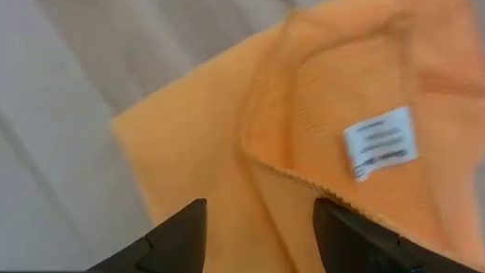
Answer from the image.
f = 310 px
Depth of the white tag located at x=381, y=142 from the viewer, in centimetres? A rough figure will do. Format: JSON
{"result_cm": 12}
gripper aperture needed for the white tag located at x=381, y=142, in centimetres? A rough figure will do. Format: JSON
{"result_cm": 2}
